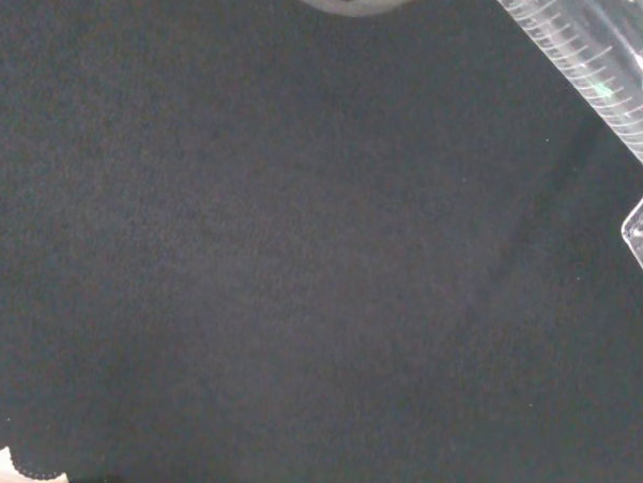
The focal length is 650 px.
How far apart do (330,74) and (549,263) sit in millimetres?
148

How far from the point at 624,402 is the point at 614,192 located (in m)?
0.124

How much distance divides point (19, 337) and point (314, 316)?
0.143 m

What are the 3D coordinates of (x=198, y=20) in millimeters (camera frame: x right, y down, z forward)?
(-52, -94, 280)

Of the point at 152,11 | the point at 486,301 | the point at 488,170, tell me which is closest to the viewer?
the point at 152,11

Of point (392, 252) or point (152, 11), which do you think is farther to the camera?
point (392, 252)

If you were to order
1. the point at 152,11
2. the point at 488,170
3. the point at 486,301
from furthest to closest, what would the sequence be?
1. the point at 486,301
2. the point at 488,170
3. the point at 152,11

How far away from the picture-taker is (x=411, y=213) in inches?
12.54

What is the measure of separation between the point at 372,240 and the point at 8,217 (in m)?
0.169

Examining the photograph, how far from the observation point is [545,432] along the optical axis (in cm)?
36.9

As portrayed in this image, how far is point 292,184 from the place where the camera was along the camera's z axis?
308mm

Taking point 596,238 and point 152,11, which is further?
point 596,238

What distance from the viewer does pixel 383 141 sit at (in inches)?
12.02

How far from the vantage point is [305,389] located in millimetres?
345

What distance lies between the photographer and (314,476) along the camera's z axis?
36.3 centimetres

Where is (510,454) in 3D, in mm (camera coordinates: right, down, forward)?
(107, 121, 372)

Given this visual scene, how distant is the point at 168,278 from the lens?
0.317m

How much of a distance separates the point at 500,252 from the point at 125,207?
184mm

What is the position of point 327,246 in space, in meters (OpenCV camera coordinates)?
(0.003, 0.003, 0.320)

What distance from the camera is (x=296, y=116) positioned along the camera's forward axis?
29.7 centimetres

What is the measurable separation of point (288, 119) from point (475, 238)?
0.362 ft

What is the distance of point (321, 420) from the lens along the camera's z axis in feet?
1.156

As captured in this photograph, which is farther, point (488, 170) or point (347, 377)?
point (347, 377)
